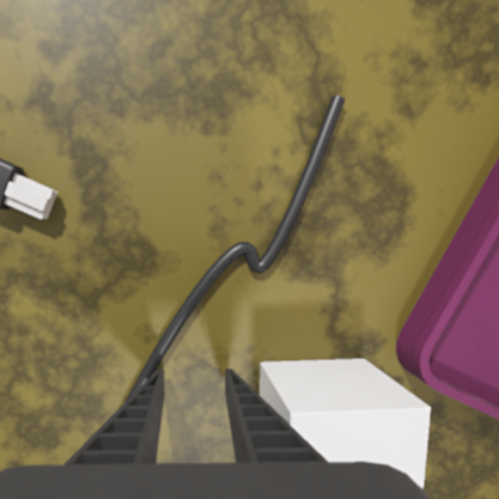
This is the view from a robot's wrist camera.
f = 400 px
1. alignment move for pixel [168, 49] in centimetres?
Left 1.0 cm, up 13.1 cm
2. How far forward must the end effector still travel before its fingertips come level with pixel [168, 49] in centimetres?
0.8 cm
